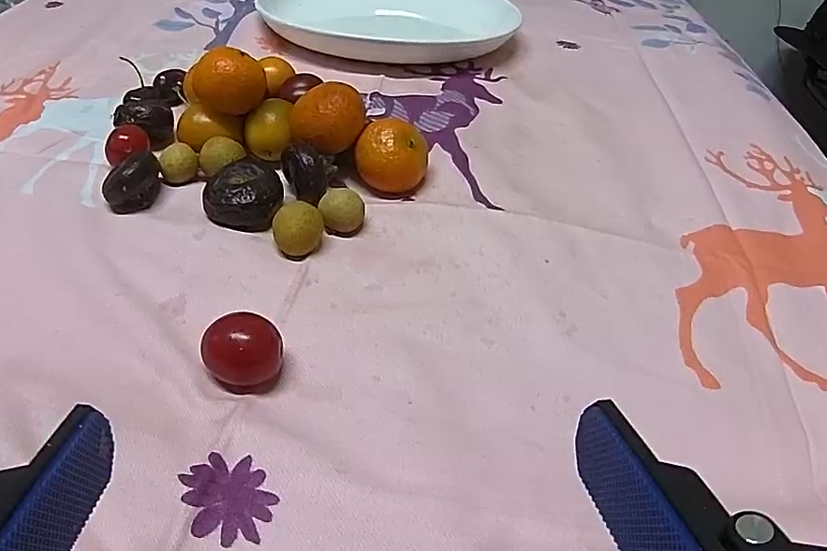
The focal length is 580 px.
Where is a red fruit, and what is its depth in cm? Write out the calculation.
Location: (242, 345)
Opposite edges: (200, 350), (282, 350)
Apparent size = 282 - 200 = 82 px
Real size ≈ 3.2 cm
Depth = focal length × real size / apparent size = 580 × 3.2 / 82 = 22.6 cm
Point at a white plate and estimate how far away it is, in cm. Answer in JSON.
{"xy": [388, 16], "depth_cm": 56.6}
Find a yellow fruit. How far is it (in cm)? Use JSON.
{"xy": [195, 125], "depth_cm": 33.7}
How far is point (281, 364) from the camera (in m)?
0.222
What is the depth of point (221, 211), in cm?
29.4
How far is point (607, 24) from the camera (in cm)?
59.1
